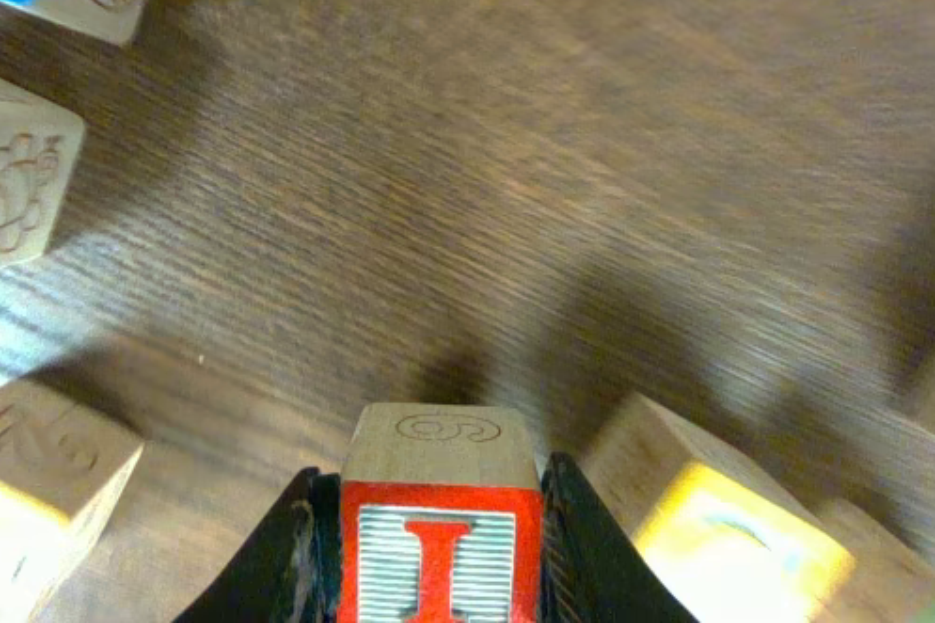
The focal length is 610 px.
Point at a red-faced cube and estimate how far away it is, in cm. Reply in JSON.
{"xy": [439, 475], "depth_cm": 8.5}
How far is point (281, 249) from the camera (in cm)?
12.0
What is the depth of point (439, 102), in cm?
11.4
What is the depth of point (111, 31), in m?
0.105
